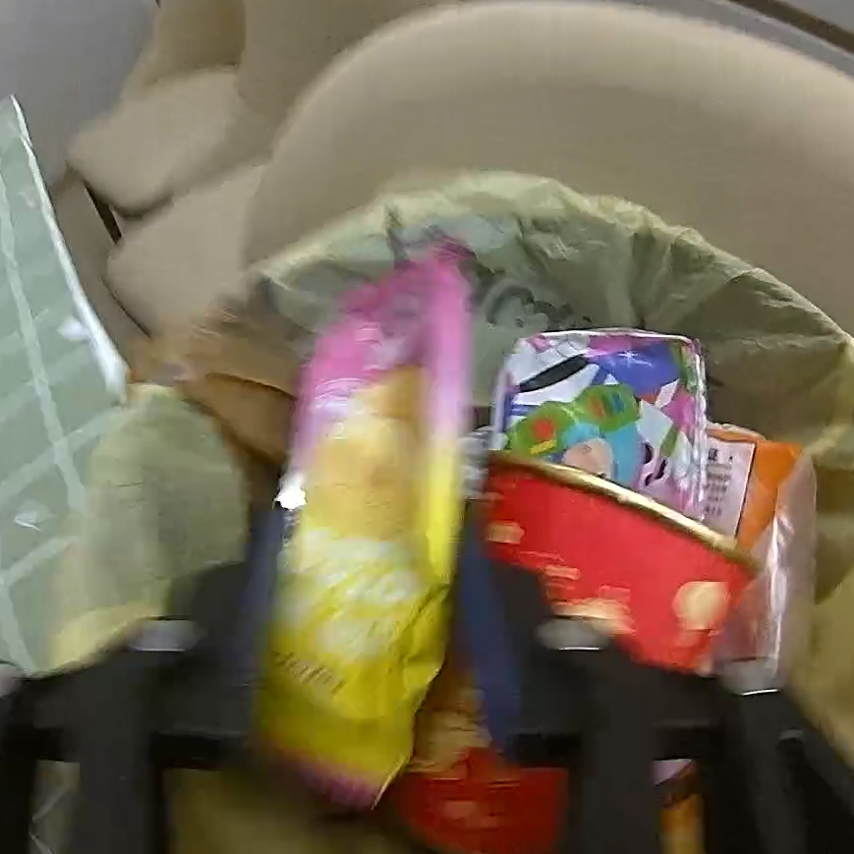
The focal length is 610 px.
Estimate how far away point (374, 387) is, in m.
0.13
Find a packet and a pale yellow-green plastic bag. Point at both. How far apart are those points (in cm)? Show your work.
Packet: pixel (370, 487), depth ≈ 11.8 cm
Pale yellow-green plastic bag: pixel (561, 256), depth ≈ 18.1 cm
Difference across the image ≈ 8.4 cm
Depth difference = 18.1 - 11.8 = 6.3 cm
Distance = √(difference across the image² + depth difference²) = √(8.4² + 6.3²) = 10.5 cm
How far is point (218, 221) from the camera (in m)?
0.92
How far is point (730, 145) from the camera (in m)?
0.16
